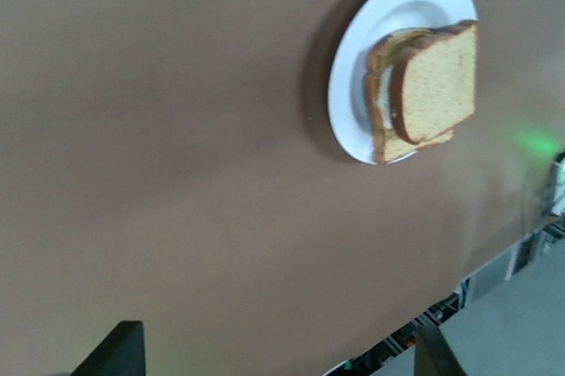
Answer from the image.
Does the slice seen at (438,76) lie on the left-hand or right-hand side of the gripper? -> Right.
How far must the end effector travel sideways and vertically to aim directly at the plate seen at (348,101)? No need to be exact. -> Right: 2 inches and up: 4 inches.
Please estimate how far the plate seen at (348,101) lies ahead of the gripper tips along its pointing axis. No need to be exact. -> 13 inches.
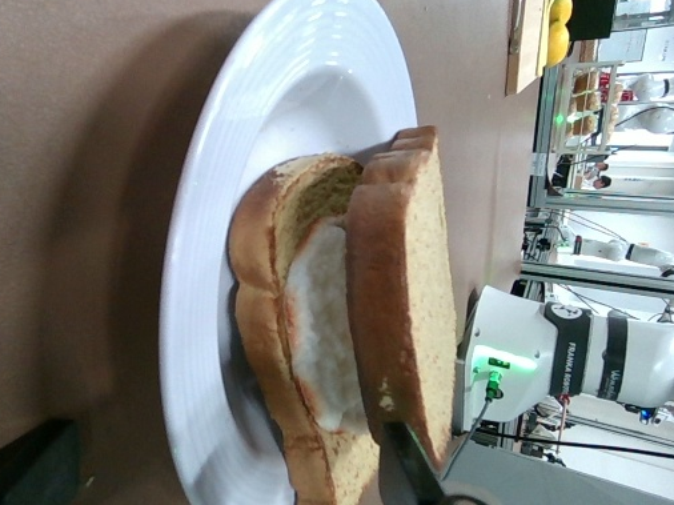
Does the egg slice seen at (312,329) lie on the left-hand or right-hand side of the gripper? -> Right.
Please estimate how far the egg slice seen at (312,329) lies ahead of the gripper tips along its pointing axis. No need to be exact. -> 1 inch.
